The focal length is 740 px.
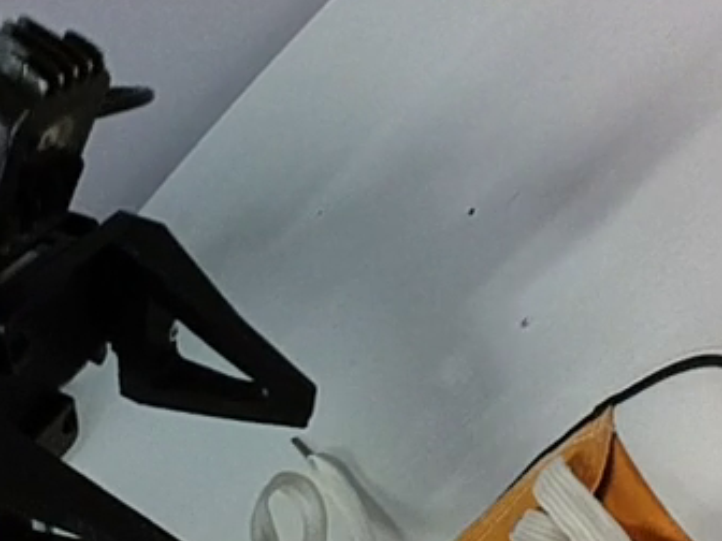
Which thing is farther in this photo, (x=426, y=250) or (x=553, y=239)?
(x=426, y=250)

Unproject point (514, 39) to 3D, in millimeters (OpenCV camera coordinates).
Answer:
(81, -120, 369)

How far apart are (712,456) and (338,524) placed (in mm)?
166

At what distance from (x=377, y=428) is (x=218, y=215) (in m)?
0.23

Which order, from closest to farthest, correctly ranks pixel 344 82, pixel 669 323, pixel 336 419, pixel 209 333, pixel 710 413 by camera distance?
pixel 710 413 < pixel 209 333 < pixel 669 323 < pixel 336 419 < pixel 344 82

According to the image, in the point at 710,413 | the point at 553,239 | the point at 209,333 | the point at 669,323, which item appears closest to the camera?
the point at 710,413

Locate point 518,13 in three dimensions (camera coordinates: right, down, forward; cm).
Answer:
(8.6, -13.8, 37.7)

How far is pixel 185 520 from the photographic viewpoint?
0.36 meters

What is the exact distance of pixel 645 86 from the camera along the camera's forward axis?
0.976 feet

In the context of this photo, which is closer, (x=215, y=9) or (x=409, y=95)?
(x=409, y=95)

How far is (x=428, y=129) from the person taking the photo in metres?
0.38

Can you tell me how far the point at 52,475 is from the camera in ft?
0.52

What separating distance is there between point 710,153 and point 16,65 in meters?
0.24

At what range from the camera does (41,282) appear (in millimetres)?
200

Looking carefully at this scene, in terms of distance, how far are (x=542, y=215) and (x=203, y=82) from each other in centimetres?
34.5

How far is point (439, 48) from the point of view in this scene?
16.13 inches

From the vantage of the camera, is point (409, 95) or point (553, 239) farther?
point (409, 95)

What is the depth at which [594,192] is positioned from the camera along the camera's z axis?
29.1 centimetres

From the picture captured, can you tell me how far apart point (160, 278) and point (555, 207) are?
0.545 ft

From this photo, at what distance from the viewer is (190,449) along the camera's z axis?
0.39 meters

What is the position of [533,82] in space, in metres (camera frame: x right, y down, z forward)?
(0.084, -0.091, 0.344)

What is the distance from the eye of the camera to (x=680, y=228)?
256mm

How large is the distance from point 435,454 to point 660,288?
0.11 metres
